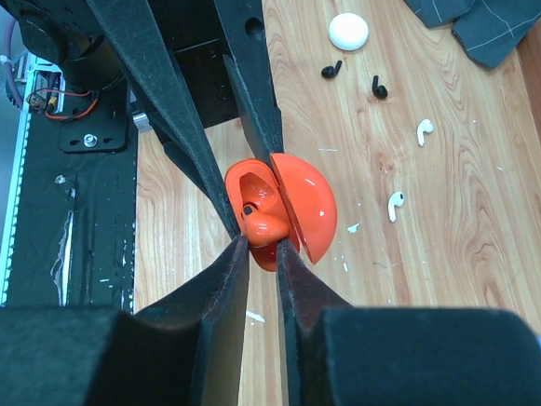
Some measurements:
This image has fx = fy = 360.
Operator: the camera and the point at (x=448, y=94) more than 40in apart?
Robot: No
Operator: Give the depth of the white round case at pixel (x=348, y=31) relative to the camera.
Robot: 17.3in
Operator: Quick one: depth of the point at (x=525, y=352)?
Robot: 1.2in
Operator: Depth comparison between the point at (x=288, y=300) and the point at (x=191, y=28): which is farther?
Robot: The point at (x=191, y=28)
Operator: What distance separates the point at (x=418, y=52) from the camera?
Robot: 17.9in
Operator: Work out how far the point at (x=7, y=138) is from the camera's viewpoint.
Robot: 15.7in
